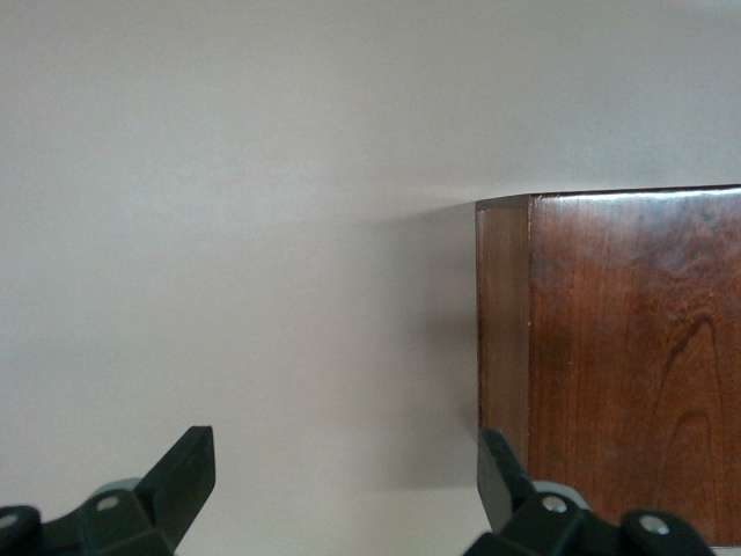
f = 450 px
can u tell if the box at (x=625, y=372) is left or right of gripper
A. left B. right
B
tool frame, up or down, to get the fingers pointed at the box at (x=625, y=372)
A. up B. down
B
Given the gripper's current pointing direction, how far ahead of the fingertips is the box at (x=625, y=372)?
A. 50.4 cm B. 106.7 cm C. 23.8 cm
C
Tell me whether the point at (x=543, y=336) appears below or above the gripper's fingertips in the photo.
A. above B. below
A
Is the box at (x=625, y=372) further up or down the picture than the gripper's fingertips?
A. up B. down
A
